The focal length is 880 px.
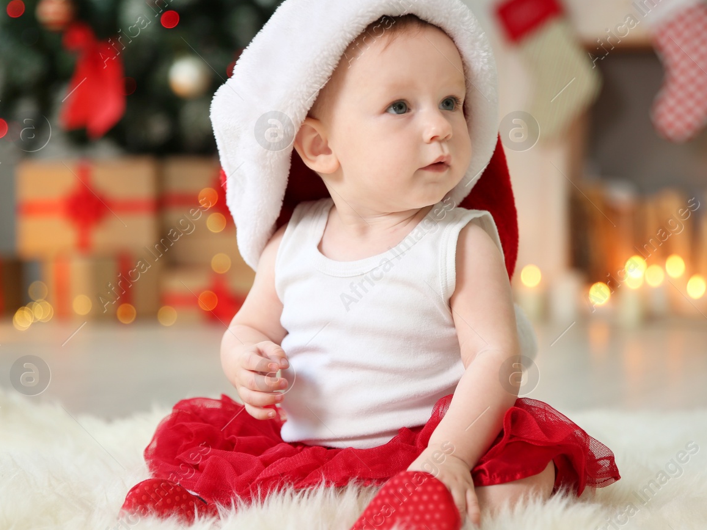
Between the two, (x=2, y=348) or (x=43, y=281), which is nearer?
(x=2, y=348)

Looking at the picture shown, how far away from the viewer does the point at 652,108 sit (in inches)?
111

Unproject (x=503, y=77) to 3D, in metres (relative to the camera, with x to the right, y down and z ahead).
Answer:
(0.49, -0.60, 2.80)

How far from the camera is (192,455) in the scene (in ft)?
2.85

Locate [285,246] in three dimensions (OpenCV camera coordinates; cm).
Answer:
(-7, -2, 94)

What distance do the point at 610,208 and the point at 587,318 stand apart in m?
0.38

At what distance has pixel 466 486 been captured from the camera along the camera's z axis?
0.73 metres

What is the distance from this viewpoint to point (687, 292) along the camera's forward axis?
2.66 metres

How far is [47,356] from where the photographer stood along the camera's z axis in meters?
1.97

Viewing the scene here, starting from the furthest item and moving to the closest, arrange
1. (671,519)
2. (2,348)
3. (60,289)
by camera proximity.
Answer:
1. (60,289)
2. (2,348)
3. (671,519)

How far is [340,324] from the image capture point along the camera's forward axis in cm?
88

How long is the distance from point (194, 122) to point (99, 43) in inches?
13.1

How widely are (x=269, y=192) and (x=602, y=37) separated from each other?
2034 millimetres

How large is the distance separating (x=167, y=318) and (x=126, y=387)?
93 cm

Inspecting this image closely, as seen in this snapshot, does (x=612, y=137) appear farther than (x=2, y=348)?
Yes

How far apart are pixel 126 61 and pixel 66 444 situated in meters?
1.65

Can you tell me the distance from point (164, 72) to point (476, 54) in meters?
1.69

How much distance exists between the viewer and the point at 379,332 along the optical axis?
2.82 feet

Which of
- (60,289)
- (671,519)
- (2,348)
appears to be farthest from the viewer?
(60,289)

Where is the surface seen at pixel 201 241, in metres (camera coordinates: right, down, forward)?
(-0.44, -0.07, 2.59)

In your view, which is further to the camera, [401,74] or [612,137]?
[612,137]

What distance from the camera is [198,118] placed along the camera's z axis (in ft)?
7.88

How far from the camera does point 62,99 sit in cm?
257
